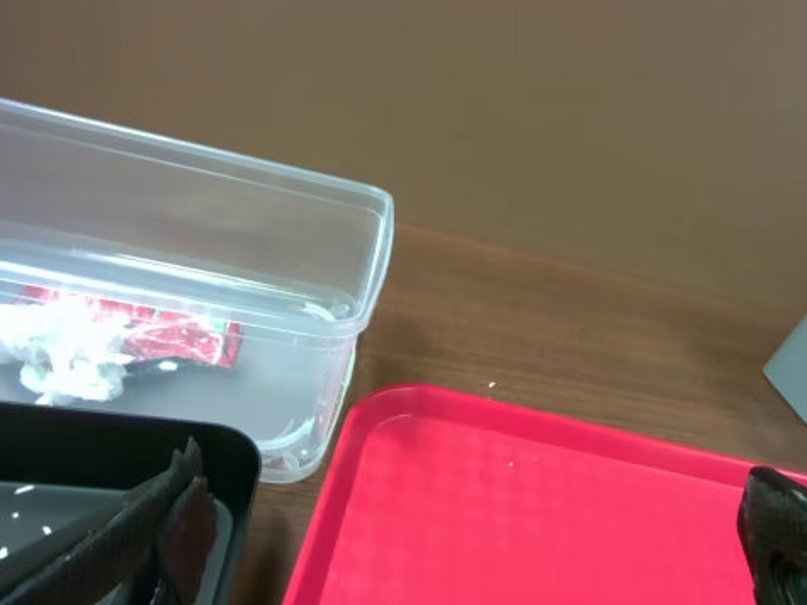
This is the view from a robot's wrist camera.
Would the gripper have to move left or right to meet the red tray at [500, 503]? right
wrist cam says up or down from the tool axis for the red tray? down
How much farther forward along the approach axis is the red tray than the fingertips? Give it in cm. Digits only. 16.0
